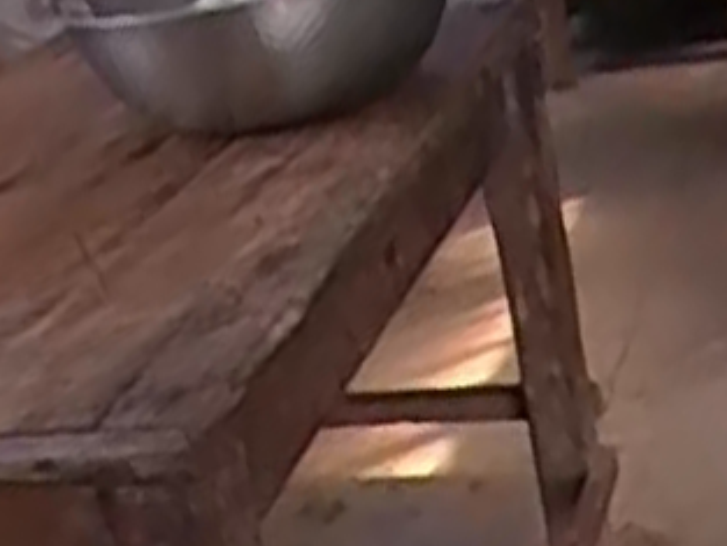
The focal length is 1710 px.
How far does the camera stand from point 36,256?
2.580ft

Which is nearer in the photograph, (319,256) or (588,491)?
(319,256)

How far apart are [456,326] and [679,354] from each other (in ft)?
0.857

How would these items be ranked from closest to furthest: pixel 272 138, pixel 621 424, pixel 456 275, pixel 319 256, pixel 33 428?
pixel 33 428
pixel 319 256
pixel 272 138
pixel 621 424
pixel 456 275

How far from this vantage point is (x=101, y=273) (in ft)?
2.480

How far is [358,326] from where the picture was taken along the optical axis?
76.0cm

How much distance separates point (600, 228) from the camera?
216.1 cm

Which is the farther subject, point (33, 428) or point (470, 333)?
point (470, 333)

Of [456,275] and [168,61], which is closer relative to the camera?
[168,61]

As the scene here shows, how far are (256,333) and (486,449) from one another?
116.1 cm

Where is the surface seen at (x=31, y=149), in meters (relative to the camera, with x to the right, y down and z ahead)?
(-0.177, -0.066, 0.927)

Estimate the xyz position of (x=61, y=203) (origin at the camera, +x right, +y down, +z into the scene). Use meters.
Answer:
(-0.153, -0.035, 0.879)

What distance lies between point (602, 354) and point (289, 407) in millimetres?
1154

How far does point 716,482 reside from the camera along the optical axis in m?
1.556

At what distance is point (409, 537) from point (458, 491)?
0.252 ft

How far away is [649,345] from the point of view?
1.823 m

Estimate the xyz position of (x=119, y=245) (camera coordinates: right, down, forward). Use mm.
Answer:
(-109, -12, 778)

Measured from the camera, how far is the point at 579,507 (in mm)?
1123

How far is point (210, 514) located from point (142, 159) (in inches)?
12.25

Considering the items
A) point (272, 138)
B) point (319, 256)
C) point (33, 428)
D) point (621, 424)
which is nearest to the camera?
point (33, 428)

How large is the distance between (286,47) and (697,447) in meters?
0.869

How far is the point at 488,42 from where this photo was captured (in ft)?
3.102

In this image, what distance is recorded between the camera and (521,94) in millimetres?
1026
